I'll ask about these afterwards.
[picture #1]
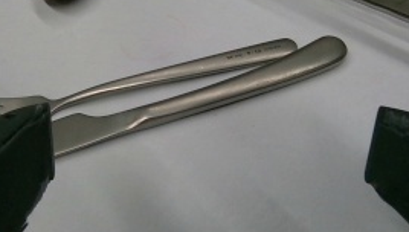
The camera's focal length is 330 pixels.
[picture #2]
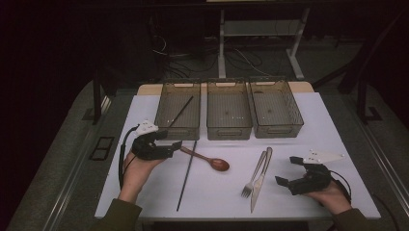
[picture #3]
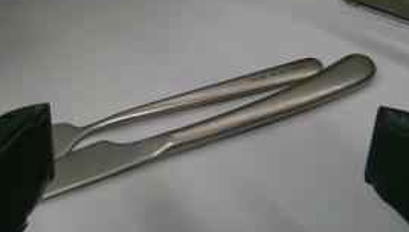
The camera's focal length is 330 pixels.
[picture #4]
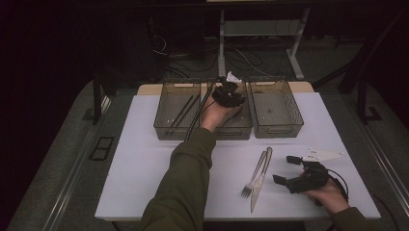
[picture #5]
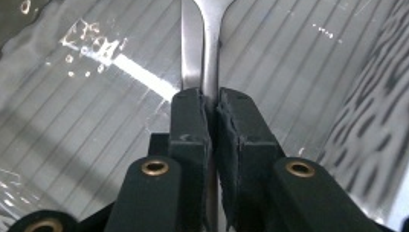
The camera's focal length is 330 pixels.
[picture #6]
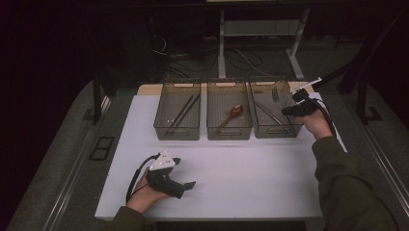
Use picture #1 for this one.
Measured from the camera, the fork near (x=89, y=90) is 17 centimetres away.
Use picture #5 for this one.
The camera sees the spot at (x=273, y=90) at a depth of 18 centimetres.
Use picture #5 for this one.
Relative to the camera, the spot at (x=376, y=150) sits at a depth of 11 centimetres.
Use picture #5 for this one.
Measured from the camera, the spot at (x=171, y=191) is 6 centimetres away.
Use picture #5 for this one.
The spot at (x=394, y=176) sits 10 centimetres from the camera.
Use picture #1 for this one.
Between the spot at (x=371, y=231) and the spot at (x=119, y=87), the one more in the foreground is the spot at (x=371, y=231).
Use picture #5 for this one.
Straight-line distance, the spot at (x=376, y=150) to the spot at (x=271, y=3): 11 centimetres.
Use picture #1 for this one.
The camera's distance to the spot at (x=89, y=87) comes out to 17 centimetres.
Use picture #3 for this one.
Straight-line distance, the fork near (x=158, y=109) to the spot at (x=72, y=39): 10 centimetres.
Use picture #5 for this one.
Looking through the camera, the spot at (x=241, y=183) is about 8 centimetres away.
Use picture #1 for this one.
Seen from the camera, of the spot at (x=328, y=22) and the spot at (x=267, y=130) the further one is the spot at (x=328, y=22).
